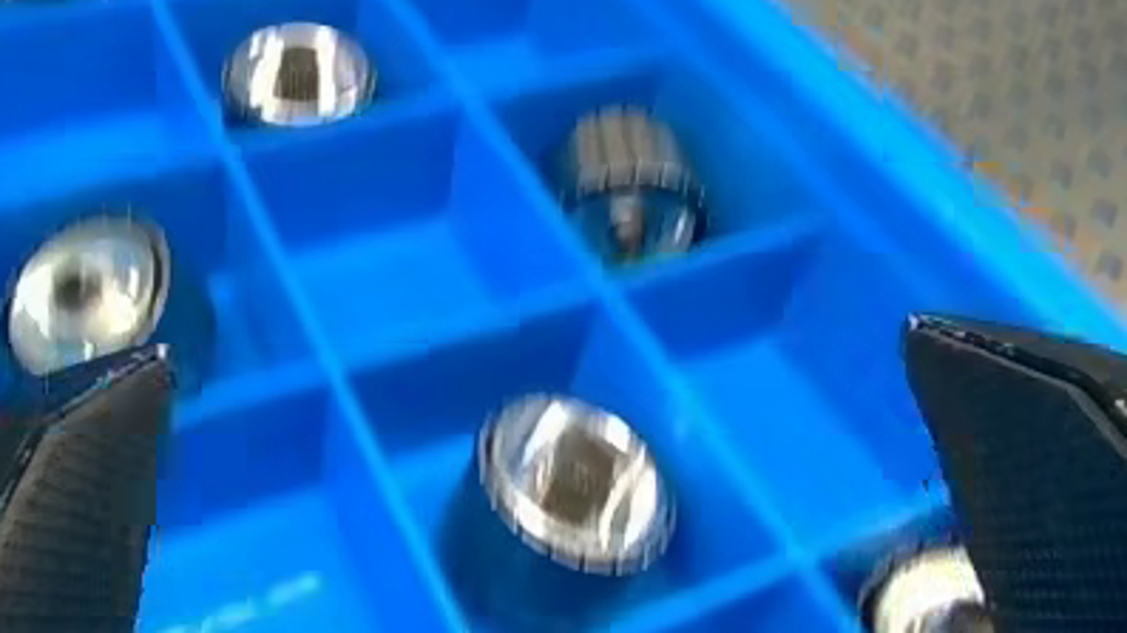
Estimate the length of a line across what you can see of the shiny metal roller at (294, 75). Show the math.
True span ≈ 3.4 cm
Endpoints: (222, 75), (376, 75)
Apparent span = 376 − 222 = 154 px
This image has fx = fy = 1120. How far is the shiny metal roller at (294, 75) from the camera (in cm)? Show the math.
Depth = focal length × true span ÷ apparent span = 1120 × 3.4 ÷ 154 = 24.7 cm
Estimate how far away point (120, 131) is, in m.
0.257
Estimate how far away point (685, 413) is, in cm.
18.3
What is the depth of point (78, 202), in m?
0.204
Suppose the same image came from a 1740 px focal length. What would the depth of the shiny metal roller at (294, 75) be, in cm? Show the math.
Depth = focal length × true span ÷ apparent span = 1740 × 3.4 ÷ 154 = 38.4 cm
